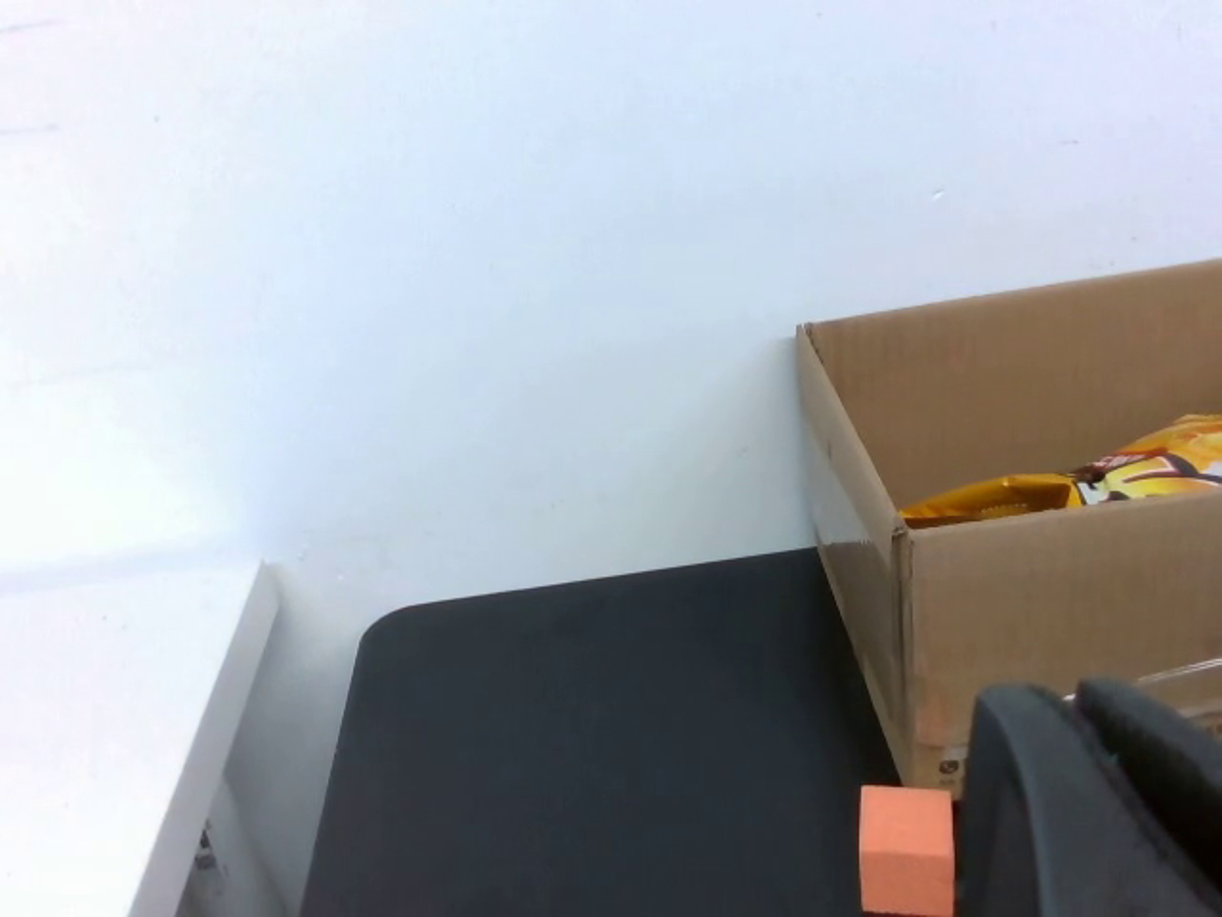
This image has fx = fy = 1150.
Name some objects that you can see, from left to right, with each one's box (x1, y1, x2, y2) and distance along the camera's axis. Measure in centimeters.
brown cardboard box: [798, 260, 1222, 791]; 66.7 cm
orange block: [859, 785, 955, 917]; 47.2 cm
yellow snack bag: [901, 415, 1222, 527]; 57.6 cm

